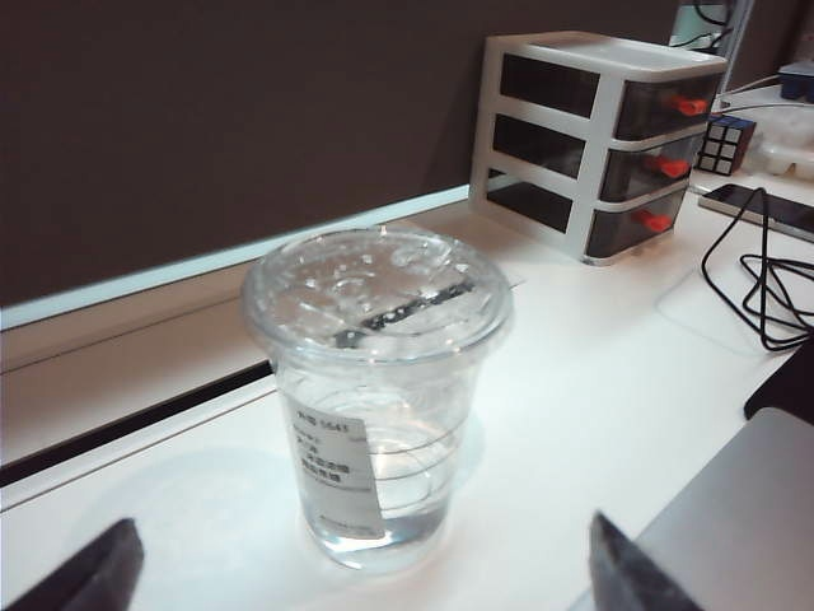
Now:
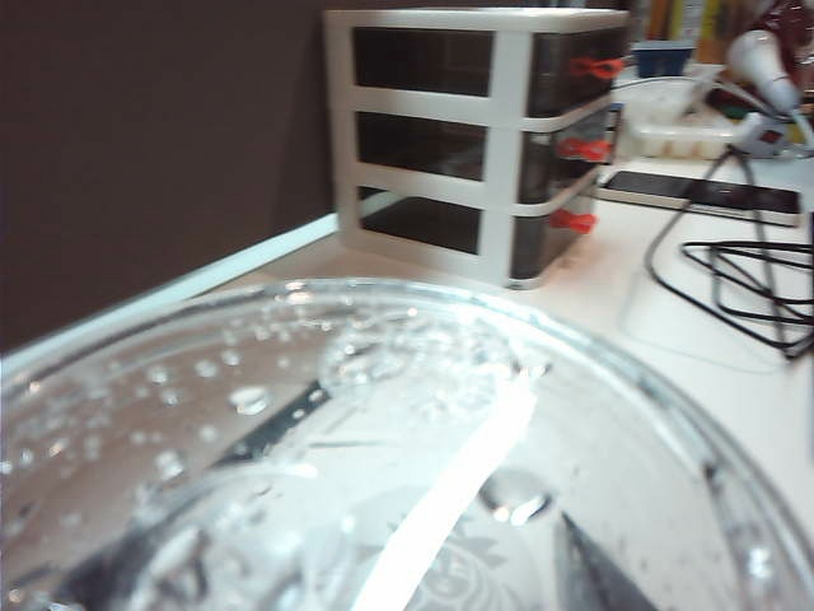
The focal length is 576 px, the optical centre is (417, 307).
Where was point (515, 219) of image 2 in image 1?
[594, 211]
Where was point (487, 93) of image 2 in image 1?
[590, 116]
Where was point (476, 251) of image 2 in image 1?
[565, 231]
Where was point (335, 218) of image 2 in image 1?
[469, 188]
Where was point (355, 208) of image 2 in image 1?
[484, 183]
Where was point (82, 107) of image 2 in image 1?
[322, 101]
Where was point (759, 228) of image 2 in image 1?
out of view
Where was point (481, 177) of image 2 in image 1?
[576, 176]
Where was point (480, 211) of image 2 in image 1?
[571, 201]
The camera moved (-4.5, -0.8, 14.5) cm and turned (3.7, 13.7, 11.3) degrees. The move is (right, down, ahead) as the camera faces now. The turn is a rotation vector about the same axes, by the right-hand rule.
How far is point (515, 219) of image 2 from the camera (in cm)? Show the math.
In image 1: (594, 211)
Lens distortion: small
Corrected for the turn = (594, 211) rotated by (-3.7, -13.7, -11.3) degrees = (434, 234)
Shift in x = 434 - 515 = -81 px
Pixels from centre = 434 - 417 = 17 px
Depth = (focal length * move right - pixels from centre * move ahead) / shift = (576 * (-4.5) - 17 * 14.5) / (-81) = (-2592 - 246.5) / (-81) = -2838.5 / (-81) = 35.0 cm
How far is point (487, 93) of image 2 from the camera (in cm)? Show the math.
In image 1: (590, 116)
Lens distortion: small
Corrected for the turn = (590, 116) rotated by (-3.7, -13.7, -11.3) degrees = (412, 147)
Shift in x = 412 - 487 = -75 px
Pixels from centre = 412 - 417 = -5 px
Depth = (focal length * move right - pixels from centre * move ahead) / shift = (576 * (-4.5) - (-5) * 14.5) / (-75) = (-2592 - (-72.5)) / (-75) = -2519.5 / (-75) = 33.6 cm
